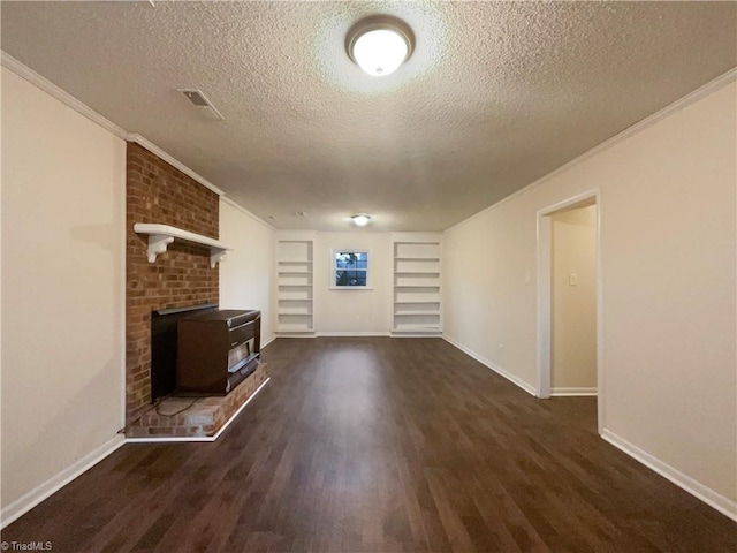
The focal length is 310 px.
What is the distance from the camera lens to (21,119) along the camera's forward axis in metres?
1.69

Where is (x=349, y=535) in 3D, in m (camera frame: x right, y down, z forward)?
(-0.10, 1.30, 1.56)

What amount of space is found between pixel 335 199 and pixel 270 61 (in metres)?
2.74

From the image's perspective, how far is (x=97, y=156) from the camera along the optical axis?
2.20 metres

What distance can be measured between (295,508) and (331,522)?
0.23 meters

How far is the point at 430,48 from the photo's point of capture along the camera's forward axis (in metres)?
1.50

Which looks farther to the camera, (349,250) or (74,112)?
(349,250)

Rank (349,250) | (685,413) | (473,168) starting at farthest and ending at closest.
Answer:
(349,250) > (473,168) > (685,413)

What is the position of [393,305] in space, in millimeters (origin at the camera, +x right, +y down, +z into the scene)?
(579, 687, 7270)

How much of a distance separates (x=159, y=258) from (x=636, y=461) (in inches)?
162

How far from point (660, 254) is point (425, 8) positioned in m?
2.14

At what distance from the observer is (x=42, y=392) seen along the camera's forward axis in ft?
5.91

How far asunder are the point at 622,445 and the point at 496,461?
1049 millimetres

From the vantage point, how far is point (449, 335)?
22.5 feet

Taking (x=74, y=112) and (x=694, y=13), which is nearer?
(x=694, y=13)

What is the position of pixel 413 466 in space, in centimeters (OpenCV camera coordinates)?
(32, 131, 216)

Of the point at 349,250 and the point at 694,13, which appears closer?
the point at 694,13

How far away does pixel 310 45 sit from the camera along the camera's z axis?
1483 mm

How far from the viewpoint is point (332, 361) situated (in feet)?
16.6

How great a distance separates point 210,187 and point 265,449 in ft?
9.48

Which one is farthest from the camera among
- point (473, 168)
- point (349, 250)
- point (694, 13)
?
point (349, 250)

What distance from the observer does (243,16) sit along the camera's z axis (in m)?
1.32

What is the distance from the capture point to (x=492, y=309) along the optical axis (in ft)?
15.5
